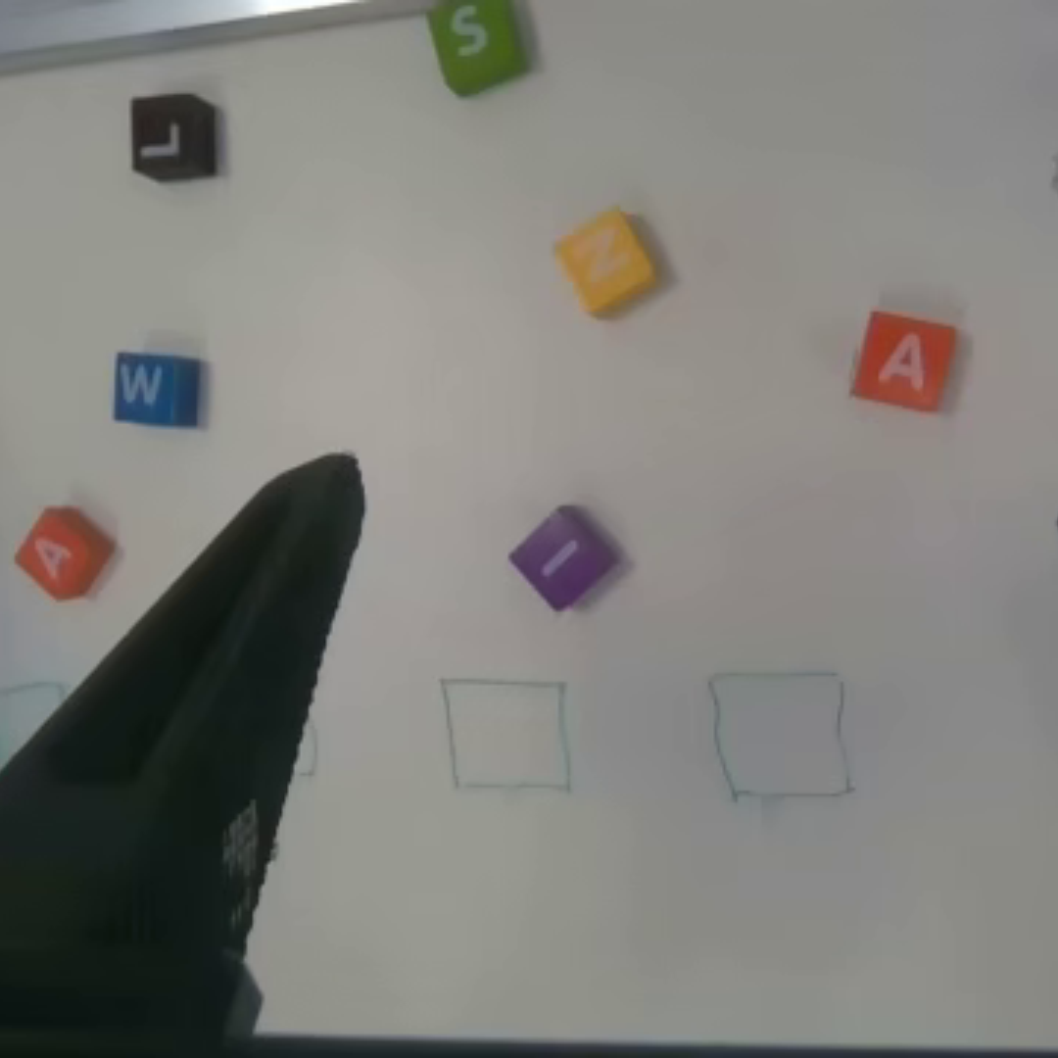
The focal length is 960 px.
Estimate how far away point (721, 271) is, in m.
0.360
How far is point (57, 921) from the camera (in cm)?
6.8
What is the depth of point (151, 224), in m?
0.409
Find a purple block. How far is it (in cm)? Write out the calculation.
Location: (562, 556)
Opposite edges: (533, 586), (594, 530)
Apparent size = √((594 - 533)² + (586 - 530)²) = 83 px
True size ≈ 3.2 cm
Distance from the camera = focal length × true size / apparent size = 960 × 3.2 / 83 = 37.0 cm
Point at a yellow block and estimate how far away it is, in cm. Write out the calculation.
Location: (606, 265)
Opposite edges: (584, 227), (626, 298)
Apparent size = √((626 - 584)² + (298 - 227)²) = 82 px
True size ≈ 3.1 cm
Distance from the camera = focal length × true size / apparent size = 960 × 3.1 / 82 = 36.3 cm
